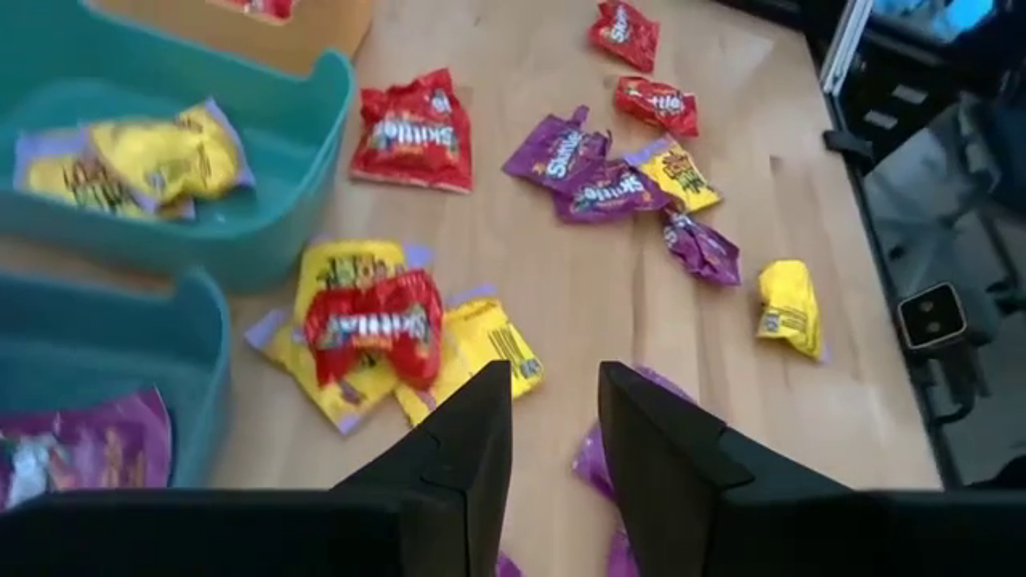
### Which image direction, left or right, takes a centred tool away from the teal bin located at x=93, y=69?
Right

### Which side border of the image, left or right, has more space between it and the teal bin located at x=93, y=69?
Right

